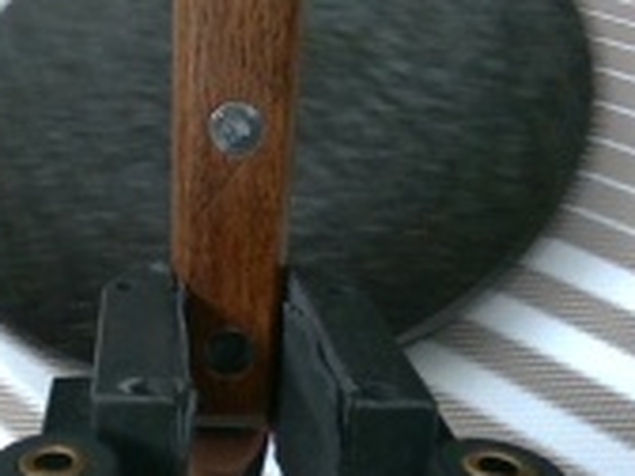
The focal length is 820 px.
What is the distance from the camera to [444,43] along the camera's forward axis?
0.914ft

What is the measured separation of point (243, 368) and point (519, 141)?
17.3cm

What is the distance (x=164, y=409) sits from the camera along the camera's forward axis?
0.070m

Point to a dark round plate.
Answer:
(425, 103)

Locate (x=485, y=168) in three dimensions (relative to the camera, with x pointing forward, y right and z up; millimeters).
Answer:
(248, 46, 20)

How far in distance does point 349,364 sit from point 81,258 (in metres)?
0.184

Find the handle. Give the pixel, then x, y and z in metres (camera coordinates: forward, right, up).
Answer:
(247, 47), at (0.086, -0.007, 0.020)

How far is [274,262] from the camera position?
0.093 meters

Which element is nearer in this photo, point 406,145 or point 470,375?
point 470,375

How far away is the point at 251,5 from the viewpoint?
3.32 inches

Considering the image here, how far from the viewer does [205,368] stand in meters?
0.095

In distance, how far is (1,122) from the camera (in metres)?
0.275

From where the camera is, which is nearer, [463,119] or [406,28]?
[463,119]

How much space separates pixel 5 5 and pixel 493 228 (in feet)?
0.639

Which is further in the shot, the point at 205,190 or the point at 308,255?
the point at 308,255

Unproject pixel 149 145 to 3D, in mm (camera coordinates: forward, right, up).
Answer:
(273, -57, 31)

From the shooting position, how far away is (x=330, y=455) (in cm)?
7.6

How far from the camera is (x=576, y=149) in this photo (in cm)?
24.0

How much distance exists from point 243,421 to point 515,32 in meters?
0.206
